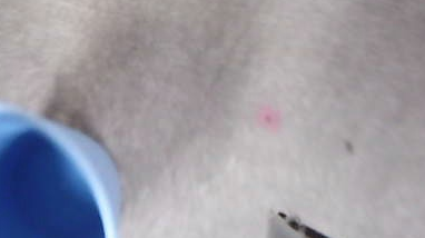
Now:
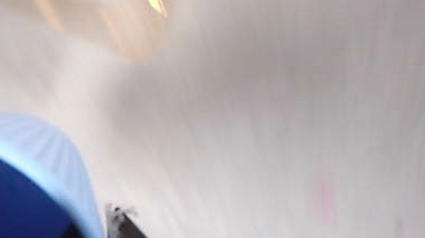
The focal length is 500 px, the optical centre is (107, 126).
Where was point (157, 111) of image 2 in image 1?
[63, 28]
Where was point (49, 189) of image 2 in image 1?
moved
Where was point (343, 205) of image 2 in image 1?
[280, 107]
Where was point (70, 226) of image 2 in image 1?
on the gripper
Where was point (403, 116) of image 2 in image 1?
out of view
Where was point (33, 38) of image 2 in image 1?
out of view
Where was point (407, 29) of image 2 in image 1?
out of view
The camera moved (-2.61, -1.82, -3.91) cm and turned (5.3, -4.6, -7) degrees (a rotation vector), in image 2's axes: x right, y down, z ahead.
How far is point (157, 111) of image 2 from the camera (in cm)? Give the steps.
Same point in image 1: (63, 28)
Lens distortion: small
Corrected for the turn = (63, 28) rotated by (-5.3, 4.6, 7) degrees = (113, 73)
Shift in x = 113 − 157 = -44 px
Pixels from centre = 113 − 107 = 6 px
Depth = (focal length × move right − pixels from centre × move ahead) ÷ shift = (500 × (-2.61) − 6 × (-3.91)) ÷ (-44) = (-1305 − (-23.46)) ÷ (-44) = -1281.54 ÷ (-44) = 29.1 cm
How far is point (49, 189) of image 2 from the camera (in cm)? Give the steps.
Same point in image 1: it moved, so can't triangulate
Depth ≈ 10.0 cm
